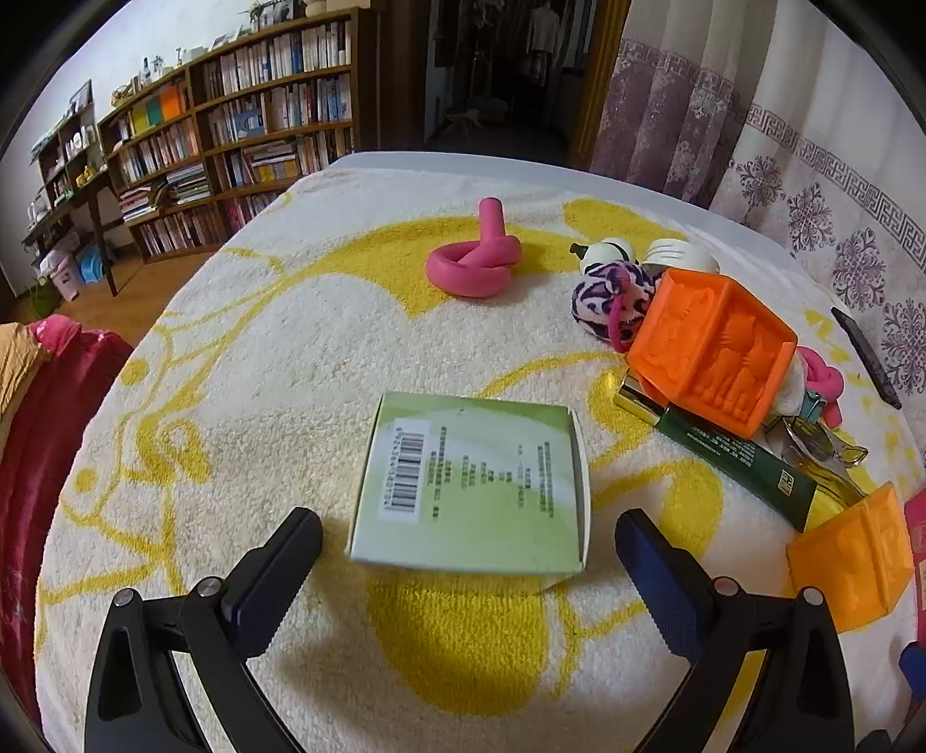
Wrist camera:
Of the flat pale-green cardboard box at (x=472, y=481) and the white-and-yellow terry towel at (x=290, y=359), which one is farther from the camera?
The white-and-yellow terry towel.
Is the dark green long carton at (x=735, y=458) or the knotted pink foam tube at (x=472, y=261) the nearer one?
The dark green long carton.
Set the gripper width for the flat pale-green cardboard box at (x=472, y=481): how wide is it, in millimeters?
~52 mm.
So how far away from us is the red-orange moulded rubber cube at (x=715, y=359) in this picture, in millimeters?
~109 mm.
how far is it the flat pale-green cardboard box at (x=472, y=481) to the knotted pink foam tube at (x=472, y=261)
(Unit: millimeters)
~142 mm.
